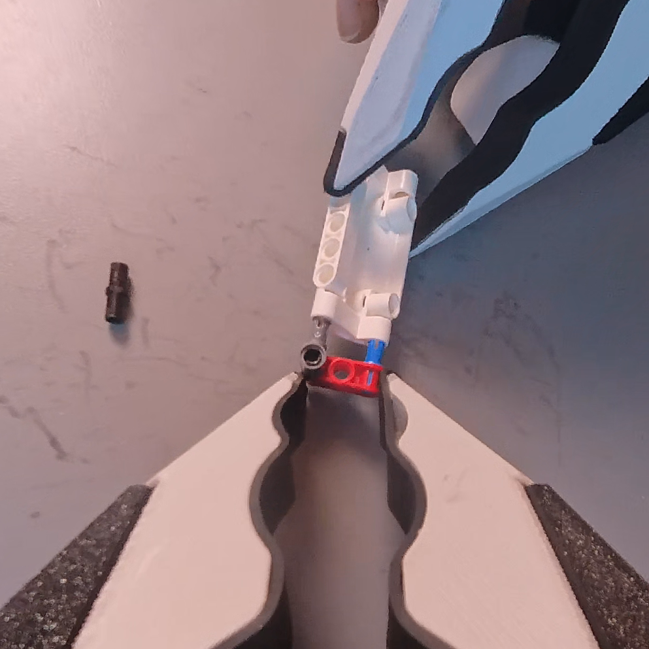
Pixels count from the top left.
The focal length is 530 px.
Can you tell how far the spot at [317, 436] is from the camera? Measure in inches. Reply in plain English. The z-distance from the camera to the spot at [317, 436] is 6.1 in.
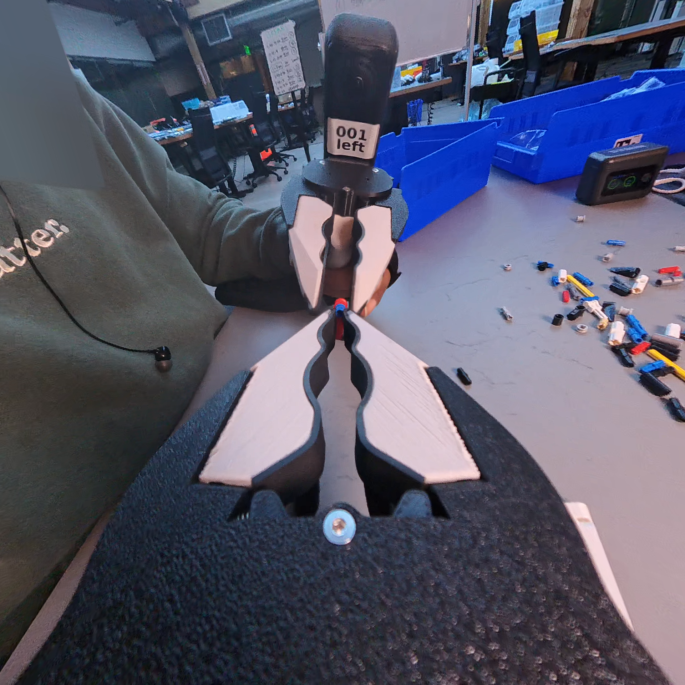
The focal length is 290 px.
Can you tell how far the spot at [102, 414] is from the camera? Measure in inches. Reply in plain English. The z-distance from the camera to the spot at [102, 414] is 8.0 in.
